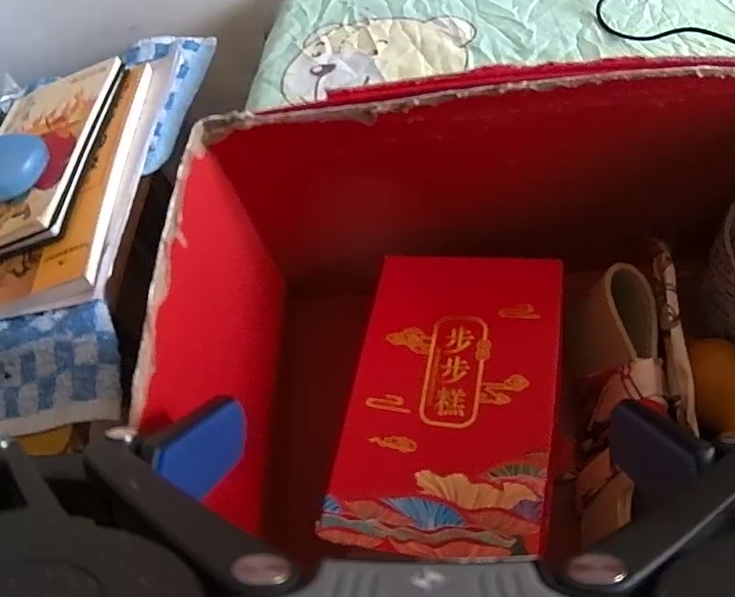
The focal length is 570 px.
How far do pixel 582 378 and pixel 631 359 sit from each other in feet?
0.105

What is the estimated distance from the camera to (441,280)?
0.783 feet

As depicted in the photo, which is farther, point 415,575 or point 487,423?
point 487,423

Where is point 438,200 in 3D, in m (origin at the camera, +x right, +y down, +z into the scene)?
(0.029, -0.040, 0.228)

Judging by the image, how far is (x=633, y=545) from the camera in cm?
6.3

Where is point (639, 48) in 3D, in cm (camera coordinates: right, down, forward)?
(20.3, -18.9, 36.5)

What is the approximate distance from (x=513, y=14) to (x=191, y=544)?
17.90 inches

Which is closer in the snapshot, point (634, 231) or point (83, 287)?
point (634, 231)

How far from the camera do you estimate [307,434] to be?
0.840 feet

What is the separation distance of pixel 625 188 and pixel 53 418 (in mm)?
344

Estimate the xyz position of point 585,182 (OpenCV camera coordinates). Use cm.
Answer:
(8.9, -4.8, 21.8)

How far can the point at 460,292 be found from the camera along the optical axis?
0.766ft

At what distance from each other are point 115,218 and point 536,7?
372 millimetres

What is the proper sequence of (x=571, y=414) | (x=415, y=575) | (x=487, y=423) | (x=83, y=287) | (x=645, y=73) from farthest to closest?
1. (x=83, y=287)
2. (x=571, y=414)
3. (x=487, y=423)
4. (x=645, y=73)
5. (x=415, y=575)

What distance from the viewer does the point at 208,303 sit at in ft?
0.624

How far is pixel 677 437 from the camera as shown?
0.098 metres

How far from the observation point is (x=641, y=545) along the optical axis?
0.062 m

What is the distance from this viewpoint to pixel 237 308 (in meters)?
0.217

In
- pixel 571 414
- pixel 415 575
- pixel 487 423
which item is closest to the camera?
pixel 415 575

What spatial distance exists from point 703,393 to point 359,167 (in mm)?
165

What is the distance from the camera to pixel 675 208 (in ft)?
0.753

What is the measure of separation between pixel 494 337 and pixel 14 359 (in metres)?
0.317

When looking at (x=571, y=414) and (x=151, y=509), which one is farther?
(x=571, y=414)
